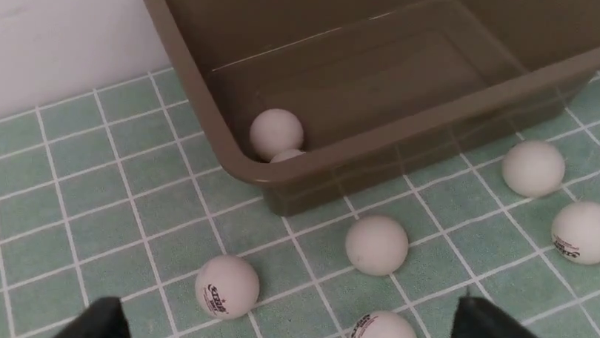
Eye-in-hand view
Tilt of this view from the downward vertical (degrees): 39
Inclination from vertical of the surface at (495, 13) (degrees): 12
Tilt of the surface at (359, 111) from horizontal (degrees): 1
